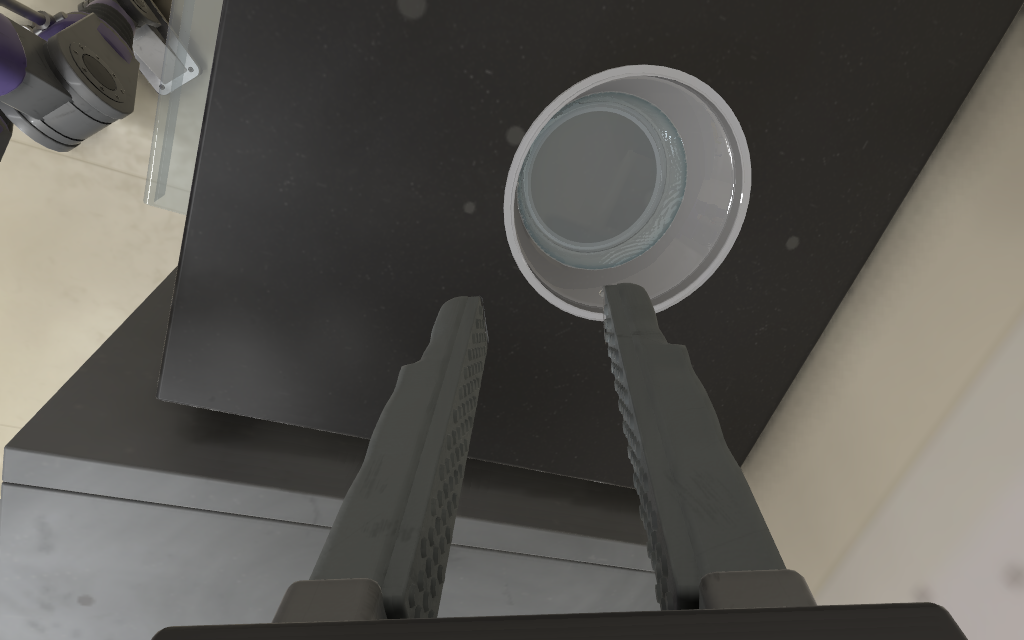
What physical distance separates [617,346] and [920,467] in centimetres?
27.6

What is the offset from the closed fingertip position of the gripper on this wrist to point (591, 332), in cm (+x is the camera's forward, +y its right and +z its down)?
(19.5, 4.0, 0.9)

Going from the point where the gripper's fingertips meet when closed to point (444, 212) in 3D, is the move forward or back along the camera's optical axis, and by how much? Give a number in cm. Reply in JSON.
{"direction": "forward", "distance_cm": 14.7}

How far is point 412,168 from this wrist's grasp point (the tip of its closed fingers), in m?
0.166

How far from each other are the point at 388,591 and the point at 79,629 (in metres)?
0.408

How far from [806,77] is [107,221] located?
1201 millimetres

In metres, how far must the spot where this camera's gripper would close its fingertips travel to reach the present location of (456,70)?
0.173

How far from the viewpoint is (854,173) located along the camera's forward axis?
350 millimetres

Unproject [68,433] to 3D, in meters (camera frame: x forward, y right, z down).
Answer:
(0.326, -0.246, 0.063)

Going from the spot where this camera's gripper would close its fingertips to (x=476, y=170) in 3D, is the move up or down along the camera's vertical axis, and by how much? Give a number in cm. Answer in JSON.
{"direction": "up", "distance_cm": 7.7}

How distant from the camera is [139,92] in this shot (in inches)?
40.16

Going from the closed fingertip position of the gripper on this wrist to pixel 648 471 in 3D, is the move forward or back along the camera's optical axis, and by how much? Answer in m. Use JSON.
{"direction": "back", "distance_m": 0.075}

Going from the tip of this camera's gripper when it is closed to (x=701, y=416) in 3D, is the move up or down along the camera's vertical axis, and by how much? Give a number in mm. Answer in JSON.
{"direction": "down", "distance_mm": 18}

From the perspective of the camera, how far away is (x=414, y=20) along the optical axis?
274 mm

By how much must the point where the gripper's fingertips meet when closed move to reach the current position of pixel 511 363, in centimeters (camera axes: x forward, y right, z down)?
(19.4, -1.0, 2.8)

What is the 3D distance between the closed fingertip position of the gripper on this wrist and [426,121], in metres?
0.168

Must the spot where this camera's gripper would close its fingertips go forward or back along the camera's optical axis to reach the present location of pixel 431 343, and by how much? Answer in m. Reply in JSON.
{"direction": "back", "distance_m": 0.025}

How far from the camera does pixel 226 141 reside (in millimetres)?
281

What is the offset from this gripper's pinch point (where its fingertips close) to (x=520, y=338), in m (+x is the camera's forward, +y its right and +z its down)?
(0.187, -0.004, 0.012)

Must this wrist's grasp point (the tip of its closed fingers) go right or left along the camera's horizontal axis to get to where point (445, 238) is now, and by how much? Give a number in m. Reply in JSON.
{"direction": "left", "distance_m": 0.045}
